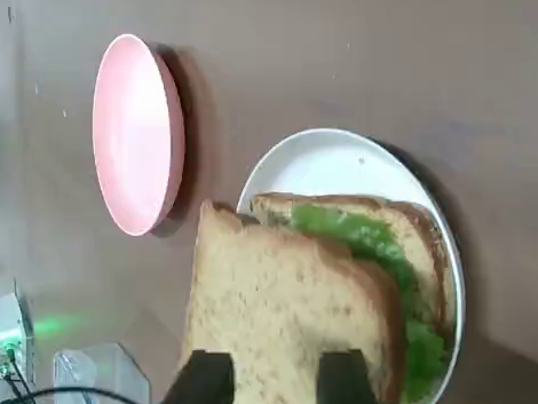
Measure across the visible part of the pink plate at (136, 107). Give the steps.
Actual span ~ 19.1 cm
Opposite edges: (138, 38), (138, 235)
Span in pixels = 235 - 38 = 197 px
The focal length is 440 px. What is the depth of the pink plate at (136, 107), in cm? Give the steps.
Distance = focal length * actual span / span in pixels = 440 * 19.1 / 197 = 42.7 cm
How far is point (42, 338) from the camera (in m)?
0.990
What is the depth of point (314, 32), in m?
0.280
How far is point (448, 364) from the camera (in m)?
0.210
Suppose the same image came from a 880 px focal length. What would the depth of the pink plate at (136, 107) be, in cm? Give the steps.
Distance = focal length * actual span / span in pixels = 880 * 19.1 / 197 = 85.3 cm
